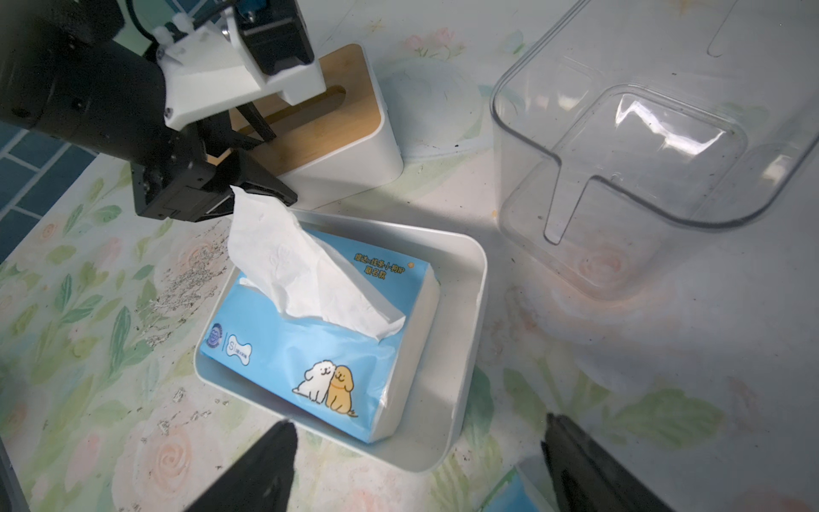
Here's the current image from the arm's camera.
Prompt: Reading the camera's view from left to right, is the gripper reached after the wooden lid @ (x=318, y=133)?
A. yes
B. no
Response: A.

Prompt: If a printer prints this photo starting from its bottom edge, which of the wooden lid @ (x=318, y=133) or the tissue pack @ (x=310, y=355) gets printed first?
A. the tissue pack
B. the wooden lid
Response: A.

